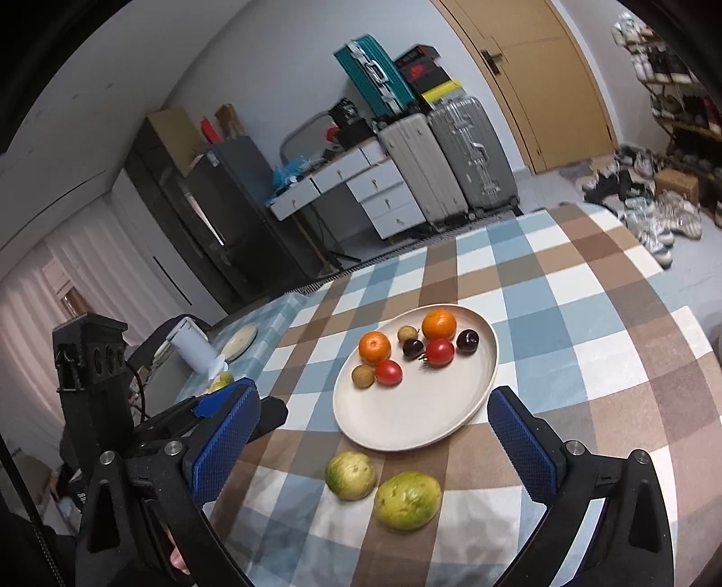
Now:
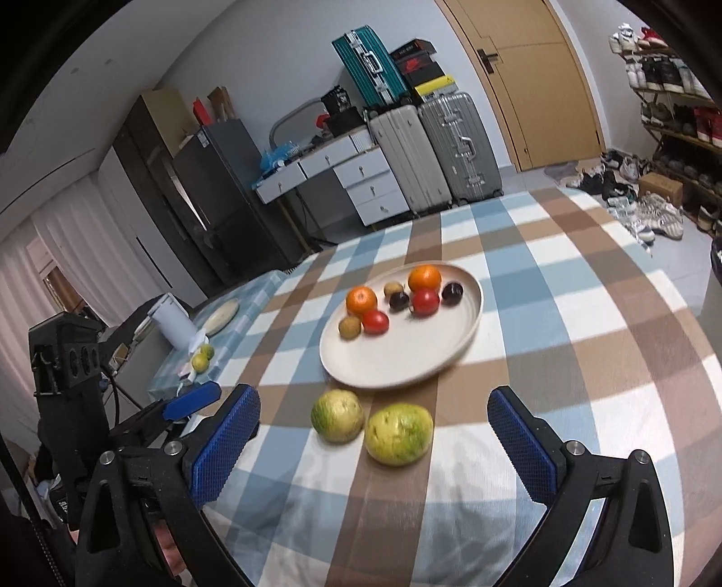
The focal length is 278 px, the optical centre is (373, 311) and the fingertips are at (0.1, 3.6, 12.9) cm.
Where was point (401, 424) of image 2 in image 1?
[408, 498]
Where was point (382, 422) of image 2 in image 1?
[390, 495]
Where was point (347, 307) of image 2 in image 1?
[360, 354]
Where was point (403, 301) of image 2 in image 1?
[416, 349]
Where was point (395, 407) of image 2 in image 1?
[404, 478]
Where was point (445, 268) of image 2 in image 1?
[460, 312]
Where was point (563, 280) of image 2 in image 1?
[584, 323]
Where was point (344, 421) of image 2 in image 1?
[355, 485]
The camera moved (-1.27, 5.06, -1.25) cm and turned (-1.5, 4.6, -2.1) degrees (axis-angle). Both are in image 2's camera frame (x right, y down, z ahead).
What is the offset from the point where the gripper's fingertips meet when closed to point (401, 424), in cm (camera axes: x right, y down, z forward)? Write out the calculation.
Same point in image 1: (408, 498)
Lens distortion: too large to triangulate
Depth by eye ≈ 18.2 cm
Right of the camera ≈ 2.0 cm
Down from the camera ≈ 7.9 cm
From the fingertips = (right, down, depth) - fingertips = (2.0, 7.9, 18.2) - (0.1, 3.6, 12.9) = (1.9, 4.3, 5.3) cm
Between the fingers? no
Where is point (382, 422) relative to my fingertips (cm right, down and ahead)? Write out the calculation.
Same point in image 1: (390, 495)
Lens distortion: too large to triangulate
Depth by eye ≈ 18.6 cm
Right of the camera ≈ 0.6 cm
Down from the camera ≈ 7.9 cm
From the fingertips = (right, down, depth) - fingertips = (0.6, 7.9, 18.6) - (0.1, 3.6, 12.9) = (0.5, 4.3, 5.7) cm
Between the fingers? no
